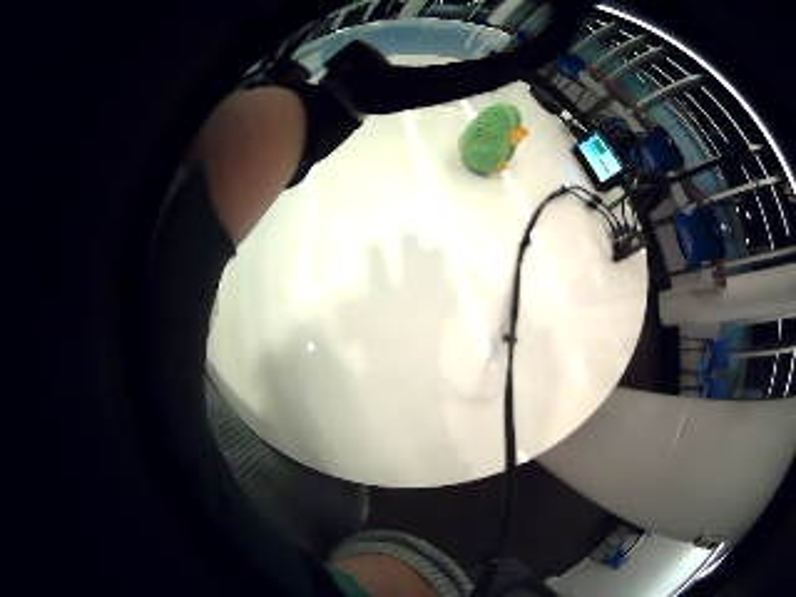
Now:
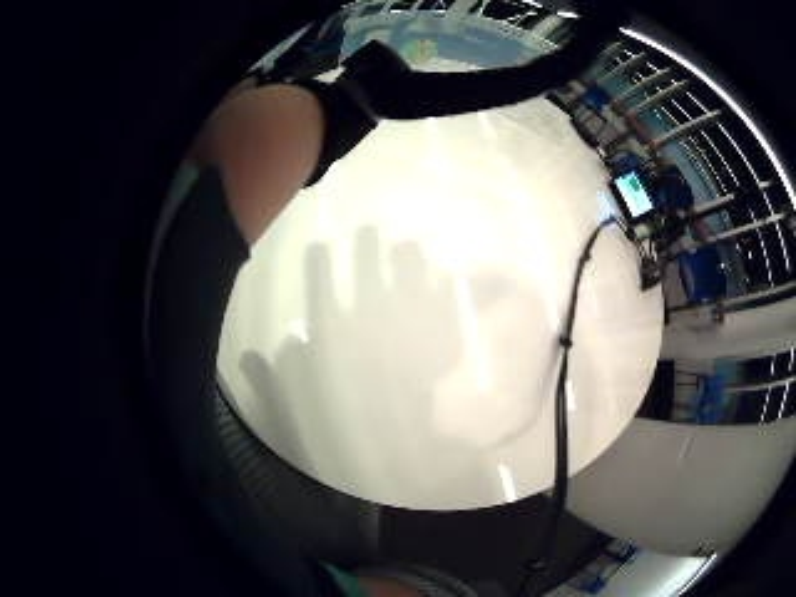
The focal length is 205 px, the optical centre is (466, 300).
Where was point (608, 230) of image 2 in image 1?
[572, 196]
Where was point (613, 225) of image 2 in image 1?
[580, 190]
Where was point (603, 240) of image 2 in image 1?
[564, 208]
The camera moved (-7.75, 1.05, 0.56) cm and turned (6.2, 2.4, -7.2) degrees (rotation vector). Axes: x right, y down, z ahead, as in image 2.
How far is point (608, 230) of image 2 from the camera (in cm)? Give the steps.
Match in image 1: (572, 196)
Lens distortion: too large to triangulate
Estimated depth ≈ 30.7 cm
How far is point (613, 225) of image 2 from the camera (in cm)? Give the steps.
Match in image 1: (580, 190)
Lens distortion: too large to triangulate
Estimated depth ≈ 32.2 cm
